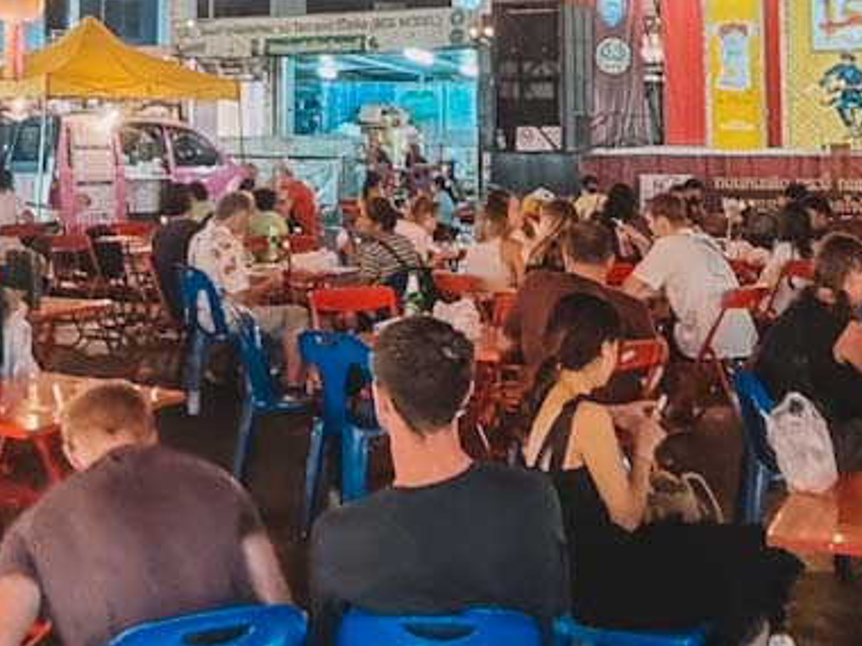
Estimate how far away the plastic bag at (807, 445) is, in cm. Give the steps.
Edge pixels: (785, 396), (822, 497)
True span ~ 33.9 cm
Span in pixels = sqrt((822 - 785)**2 + (497 - 396)**2) = 108 px
Focal length ~ 1360 px
Depth = focal length * true span / span in pixels = 1360 * 33.9 / 108 = 426.9 cm
